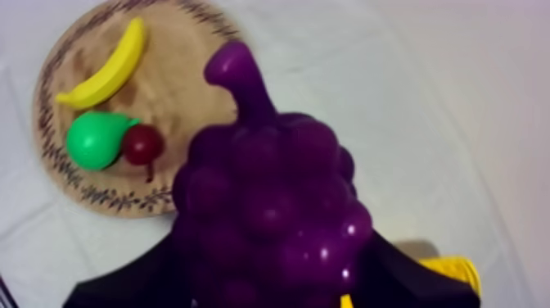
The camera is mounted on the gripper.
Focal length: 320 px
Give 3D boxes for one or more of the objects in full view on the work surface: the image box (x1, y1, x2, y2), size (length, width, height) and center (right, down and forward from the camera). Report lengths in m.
1. yellow plastic object: [56, 17, 147, 110], [0.146, 0.063, 0.031], [-0.205, -0.101, 0.343] m

